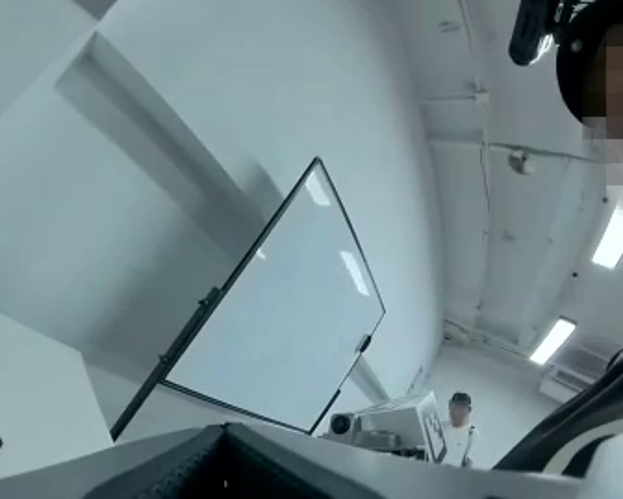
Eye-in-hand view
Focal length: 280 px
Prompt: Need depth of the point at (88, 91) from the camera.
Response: roughly 58.6cm

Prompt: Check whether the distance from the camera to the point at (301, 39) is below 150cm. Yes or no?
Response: yes

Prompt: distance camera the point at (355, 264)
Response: roughly 129.0cm

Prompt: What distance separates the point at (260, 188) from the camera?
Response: roughly 96.3cm

